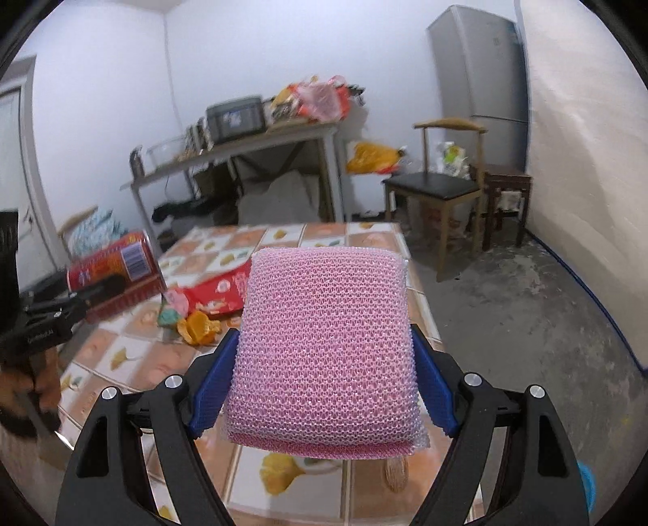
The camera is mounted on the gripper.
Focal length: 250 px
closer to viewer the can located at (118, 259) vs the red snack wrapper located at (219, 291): The can
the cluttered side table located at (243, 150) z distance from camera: 91 centimetres
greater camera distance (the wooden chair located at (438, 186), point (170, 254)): The wooden chair located at (438, 186)
